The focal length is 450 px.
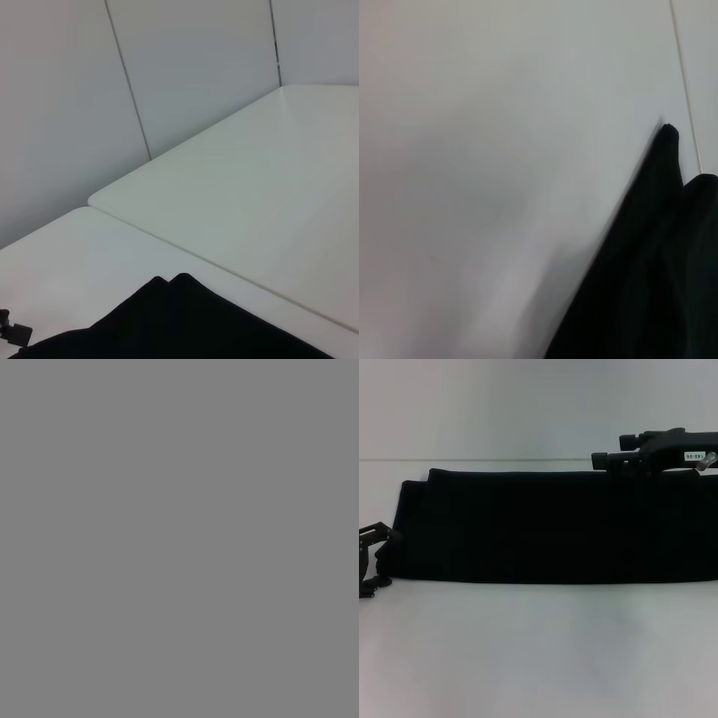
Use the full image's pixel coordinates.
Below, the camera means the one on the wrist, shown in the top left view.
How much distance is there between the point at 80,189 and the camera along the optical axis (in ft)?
2.767

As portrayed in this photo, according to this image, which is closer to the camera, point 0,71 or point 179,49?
point 0,71

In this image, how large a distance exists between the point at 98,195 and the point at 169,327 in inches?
15.10

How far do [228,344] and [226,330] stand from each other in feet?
0.059

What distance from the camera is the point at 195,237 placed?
615mm

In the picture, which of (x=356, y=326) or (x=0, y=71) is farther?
(x=0, y=71)

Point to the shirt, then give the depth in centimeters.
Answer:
[171, 323], 47.8 centimeters

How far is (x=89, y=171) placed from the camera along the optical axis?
0.844 m

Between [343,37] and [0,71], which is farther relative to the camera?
[343,37]

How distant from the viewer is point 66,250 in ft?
2.184

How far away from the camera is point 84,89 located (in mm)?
794

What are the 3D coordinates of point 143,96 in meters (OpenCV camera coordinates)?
(-0.070, -0.161, 0.870)

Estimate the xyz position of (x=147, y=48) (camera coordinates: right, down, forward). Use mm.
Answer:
(-59, -245, 847)

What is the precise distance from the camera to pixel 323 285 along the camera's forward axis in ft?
1.583

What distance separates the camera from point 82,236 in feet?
2.270

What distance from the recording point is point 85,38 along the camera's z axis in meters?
0.771

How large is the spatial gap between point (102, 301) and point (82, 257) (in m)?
0.115

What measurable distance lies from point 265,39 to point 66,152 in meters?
0.515
